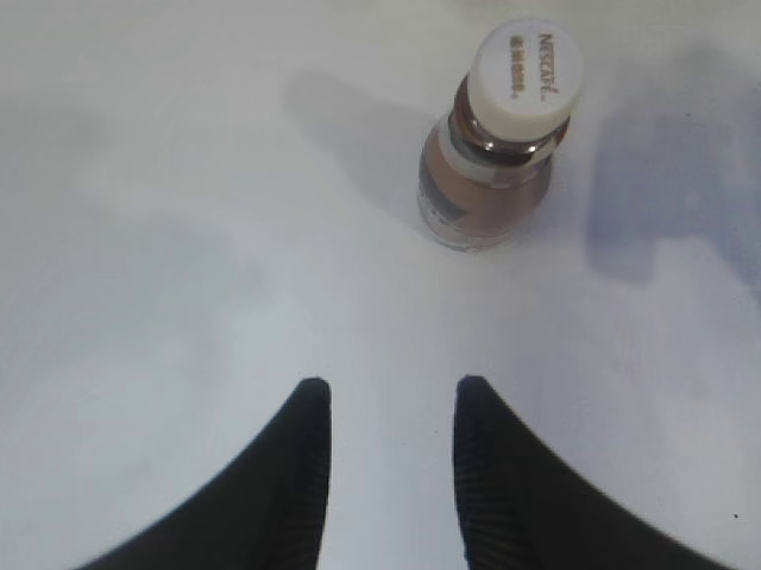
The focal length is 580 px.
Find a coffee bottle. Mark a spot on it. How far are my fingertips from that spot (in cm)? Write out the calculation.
Where the fingertips would meet: pixel (392, 419), depth ≈ 12.0 cm
Coffee bottle: pixel (500, 137), depth ≈ 18.0 cm
Ahead = object depth - fingertip depth = 18.0 - 12.0 = 6.0 cm
Right of the fingertips ≈ 3.4 cm
Down from the fingertips ≈ -7.1 cm
Straight-line distance = sqrt(ahead^2 + right^2 + down^2) = sqrt(6.0^2 + 3.4^2 + (-7.1)^2) = 9.9 cm
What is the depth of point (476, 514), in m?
0.098
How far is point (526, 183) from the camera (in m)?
0.219
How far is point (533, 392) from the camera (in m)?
0.313
